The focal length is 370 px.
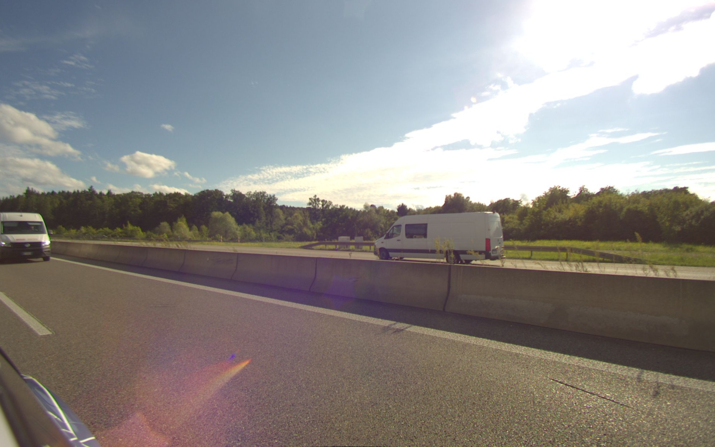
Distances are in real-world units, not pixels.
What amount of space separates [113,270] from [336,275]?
10.7 metres

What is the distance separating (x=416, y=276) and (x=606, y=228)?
4299 cm

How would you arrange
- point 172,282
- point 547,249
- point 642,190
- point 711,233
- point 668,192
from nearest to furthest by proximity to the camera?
1. point 172,282
2. point 547,249
3. point 711,233
4. point 668,192
5. point 642,190

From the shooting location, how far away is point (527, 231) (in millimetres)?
16292

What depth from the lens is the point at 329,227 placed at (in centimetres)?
7878

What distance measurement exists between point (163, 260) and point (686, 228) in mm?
41372

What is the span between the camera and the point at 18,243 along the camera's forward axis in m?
19.3

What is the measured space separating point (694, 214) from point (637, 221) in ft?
18.8

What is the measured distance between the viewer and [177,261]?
13.8 m

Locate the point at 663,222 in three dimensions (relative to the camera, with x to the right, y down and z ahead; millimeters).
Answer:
(30291, 37, 36163)

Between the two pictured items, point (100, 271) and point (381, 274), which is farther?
point (100, 271)

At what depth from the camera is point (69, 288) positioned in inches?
391

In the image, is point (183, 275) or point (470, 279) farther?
point (183, 275)

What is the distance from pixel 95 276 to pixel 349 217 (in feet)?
218

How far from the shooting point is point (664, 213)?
33.4 m

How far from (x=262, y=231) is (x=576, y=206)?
53.0 m

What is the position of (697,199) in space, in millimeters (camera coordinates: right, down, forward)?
(35447, -2321, 38152)

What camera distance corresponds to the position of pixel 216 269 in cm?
1186

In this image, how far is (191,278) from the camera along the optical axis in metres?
11.3

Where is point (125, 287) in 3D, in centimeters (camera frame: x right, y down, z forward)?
(-596, 168, 979)

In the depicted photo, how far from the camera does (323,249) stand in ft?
110

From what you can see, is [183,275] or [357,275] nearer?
[357,275]

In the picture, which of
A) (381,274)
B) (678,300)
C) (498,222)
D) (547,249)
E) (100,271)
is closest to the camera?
(678,300)
